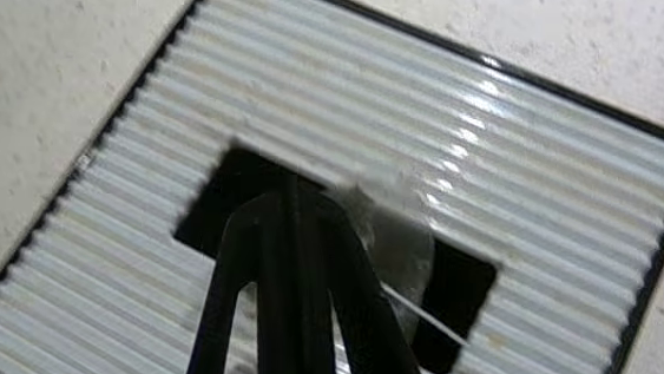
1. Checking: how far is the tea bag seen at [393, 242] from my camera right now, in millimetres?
Looks like 187 millimetres.
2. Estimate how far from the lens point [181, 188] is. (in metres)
I'd estimate 0.192 metres.
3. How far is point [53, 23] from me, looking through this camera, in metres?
Maybe 0.403 metres.
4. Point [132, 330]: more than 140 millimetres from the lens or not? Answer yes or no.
Yes
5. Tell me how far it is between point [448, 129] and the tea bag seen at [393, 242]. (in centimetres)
Estimated: 3.5 centimetres.
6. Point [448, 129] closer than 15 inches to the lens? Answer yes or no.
Yes
